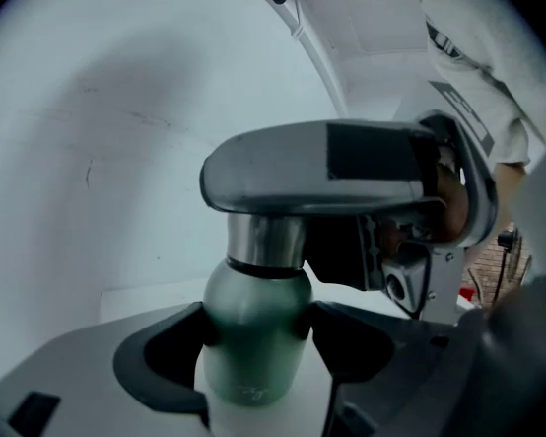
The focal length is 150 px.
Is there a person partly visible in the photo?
Yes, at the right side.
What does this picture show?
It shows a green bottle with a metallic neck between a gripper's dark jaws, with a grey and black device above it.
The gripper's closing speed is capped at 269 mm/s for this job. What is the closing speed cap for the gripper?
The gripper's closing speed is capped at 269 mm/s.
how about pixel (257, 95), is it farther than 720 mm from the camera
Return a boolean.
False
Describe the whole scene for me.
A green bottle with a silver metallic neck stands between the dark jaws of a gripper, with a white wall behind it. A grey and black device is held over the top of the bottle. Part of a person in light clothing shows at the upper right, and a bit of brick is visible at the right side.
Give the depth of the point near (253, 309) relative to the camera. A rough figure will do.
72 mm
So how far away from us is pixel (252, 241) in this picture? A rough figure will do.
80 mm
